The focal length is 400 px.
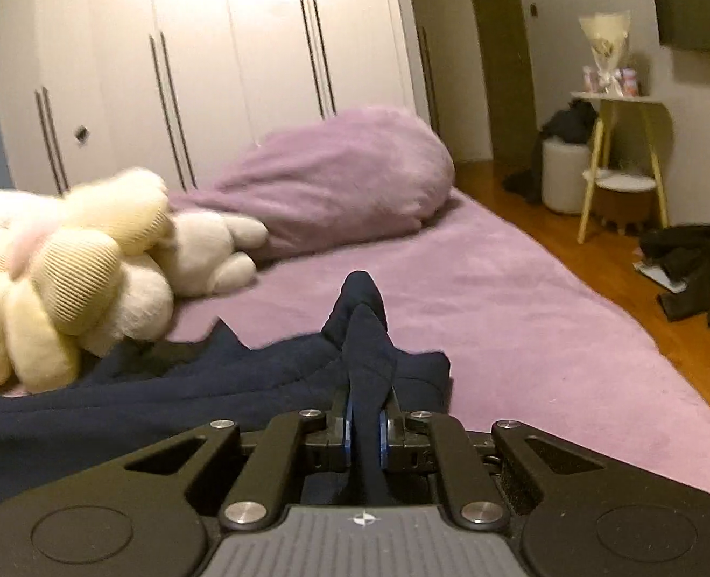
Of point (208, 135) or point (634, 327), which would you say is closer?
point (634, 327)

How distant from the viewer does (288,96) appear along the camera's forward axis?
1.833 m

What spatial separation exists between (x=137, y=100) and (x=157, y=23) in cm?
43.1

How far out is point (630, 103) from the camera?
1.481 meters

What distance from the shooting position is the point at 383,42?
174.5cm

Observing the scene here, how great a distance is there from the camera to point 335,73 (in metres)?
1.801

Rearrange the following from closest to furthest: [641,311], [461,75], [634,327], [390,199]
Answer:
[634,327] < [390,199] < [641,311] < [461,75]

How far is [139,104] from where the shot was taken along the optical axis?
5.691 feet

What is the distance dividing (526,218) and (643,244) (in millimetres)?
761

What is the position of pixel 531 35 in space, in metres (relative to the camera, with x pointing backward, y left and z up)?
(-2.288, -1.256, 1.850)

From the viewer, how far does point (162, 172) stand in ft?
6.277

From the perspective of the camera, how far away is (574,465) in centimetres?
6.8

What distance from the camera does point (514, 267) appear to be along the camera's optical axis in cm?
52.8

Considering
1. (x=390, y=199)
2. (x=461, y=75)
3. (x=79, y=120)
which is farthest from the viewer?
(x=461, y=75)

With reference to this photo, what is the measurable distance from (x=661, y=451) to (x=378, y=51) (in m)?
2.027

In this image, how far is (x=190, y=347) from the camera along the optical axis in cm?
47.5

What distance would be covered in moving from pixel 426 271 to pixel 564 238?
1.505m

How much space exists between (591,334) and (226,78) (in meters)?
1.982

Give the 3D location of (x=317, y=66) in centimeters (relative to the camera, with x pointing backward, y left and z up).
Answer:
(-177.5, 18.9, 110.1)

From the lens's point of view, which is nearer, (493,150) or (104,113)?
(104,113)

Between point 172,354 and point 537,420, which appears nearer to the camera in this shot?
point 537,420

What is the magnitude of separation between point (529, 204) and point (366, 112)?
1810 mm

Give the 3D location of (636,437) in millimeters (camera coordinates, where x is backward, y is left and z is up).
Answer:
(-243, -221, -116)
